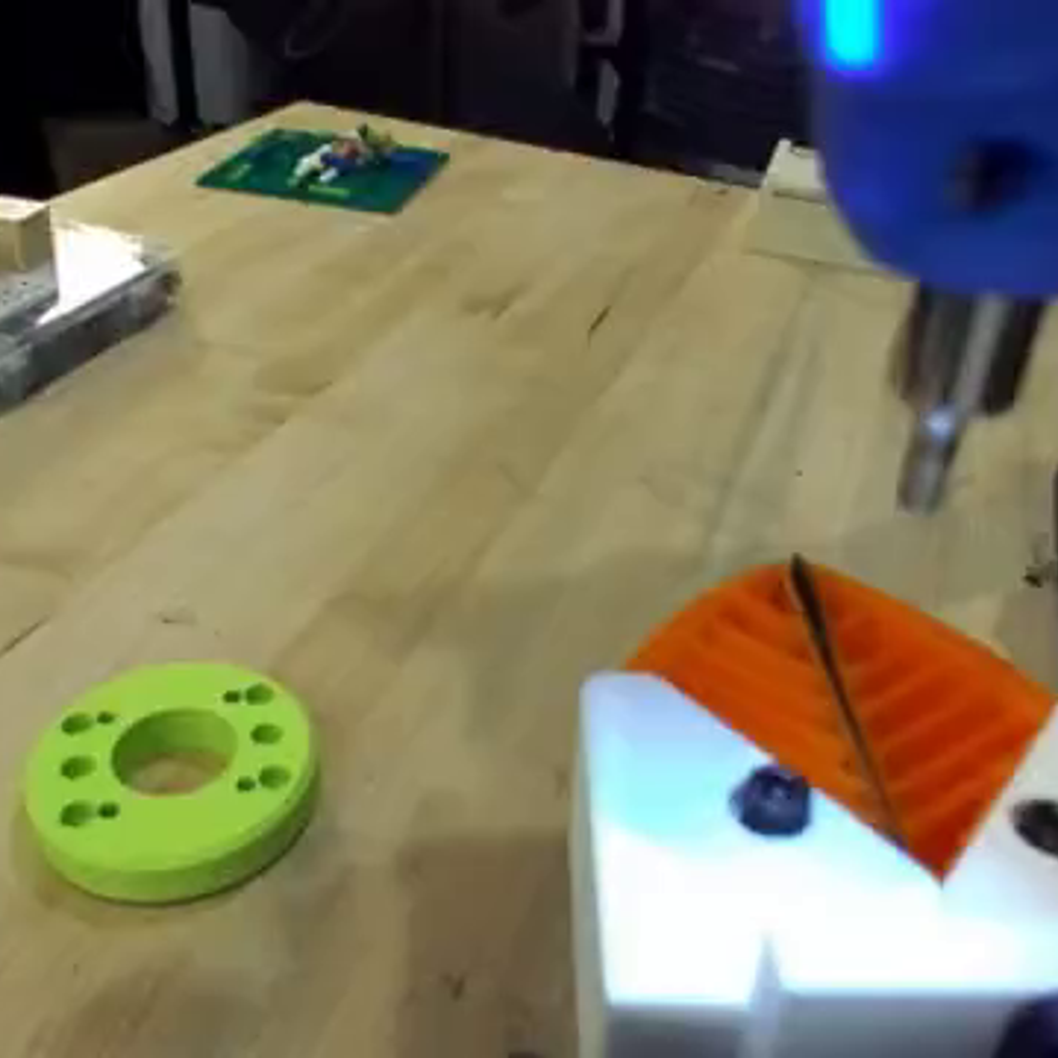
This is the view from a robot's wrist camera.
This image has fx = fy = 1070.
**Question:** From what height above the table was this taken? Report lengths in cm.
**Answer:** 28.0

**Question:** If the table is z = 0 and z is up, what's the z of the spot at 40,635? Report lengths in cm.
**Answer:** 0.0

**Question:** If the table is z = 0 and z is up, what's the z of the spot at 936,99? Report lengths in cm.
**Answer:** 26.4

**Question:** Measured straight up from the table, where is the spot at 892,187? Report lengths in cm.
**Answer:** 25.7

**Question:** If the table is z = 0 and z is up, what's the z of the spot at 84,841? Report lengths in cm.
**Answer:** 1.9

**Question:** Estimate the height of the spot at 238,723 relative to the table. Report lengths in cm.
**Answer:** 2.1

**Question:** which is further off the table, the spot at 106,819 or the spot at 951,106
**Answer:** spot at 951,106

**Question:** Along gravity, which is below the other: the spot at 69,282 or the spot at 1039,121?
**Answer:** spot at 69,282

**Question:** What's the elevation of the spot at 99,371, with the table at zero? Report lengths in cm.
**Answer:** 0.0

